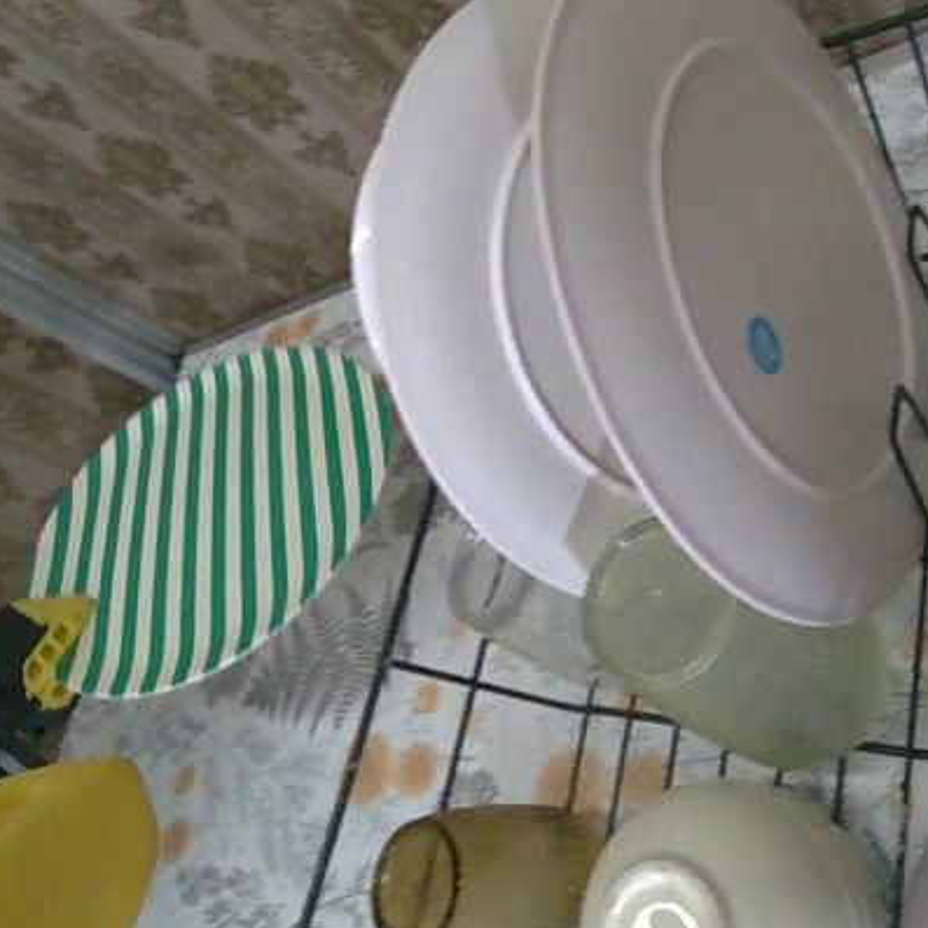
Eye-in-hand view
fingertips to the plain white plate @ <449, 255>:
234 mm.
